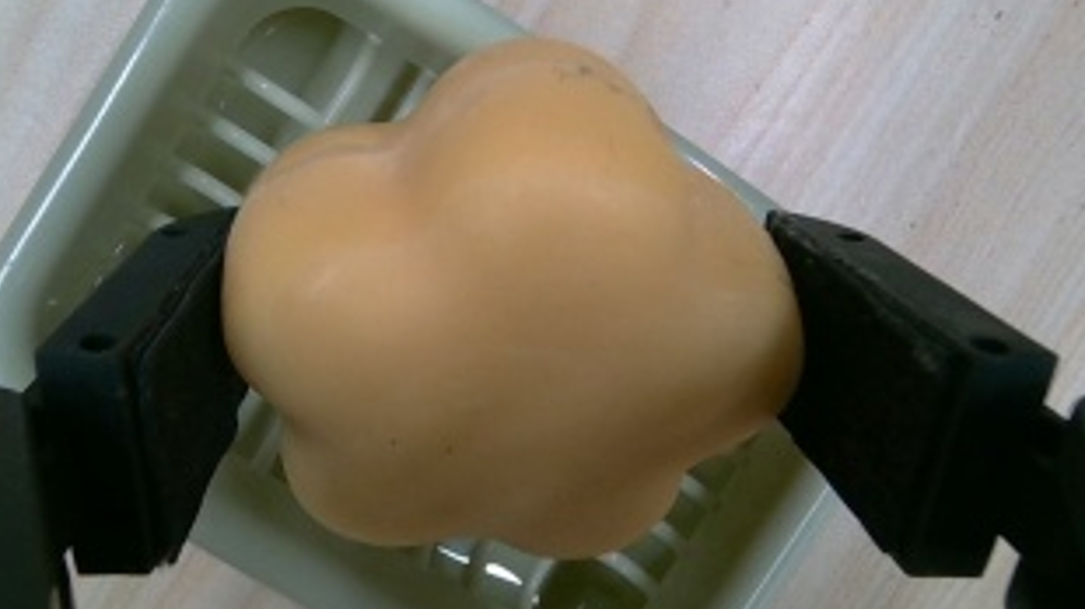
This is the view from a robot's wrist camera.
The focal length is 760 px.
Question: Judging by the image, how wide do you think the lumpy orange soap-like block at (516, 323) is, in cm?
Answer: Probably around 5.6 centimetres.

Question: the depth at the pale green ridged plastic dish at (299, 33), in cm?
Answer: It's 11.4 centimetres away.

